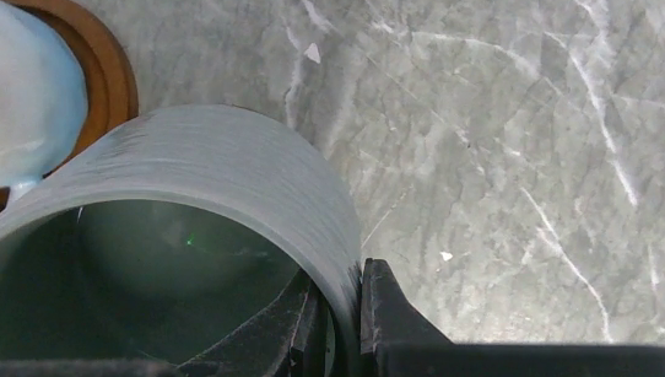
Distance of the grey-green cup @ [207, 192] from the lens in cm? Answer: approximately 11.2cm
distance camera the spot at pixel [445, 286]
Report lengths in cm. Answer: approximately 27.4cm
what depth is the spot at pixel [528, 329] at
Report lengths in cm. Answer: approximately 27.2cm
How far from the camera would you say the spot at pixel [314, 276] is in cm? Answer: approximately 11.5cm
depth from camera for the spot at pixel [324, 154]
Report lengths in cm. Answer: approximately 27.3cm
Guess how far the spot at pixel [453, 25] is from the lens. Report lengths in cm. Answer: approximately 25.9cm
From where this photo was taken, how far away is the spot at pixel [113, 59] in cm? Answer: approximately 26.8cm
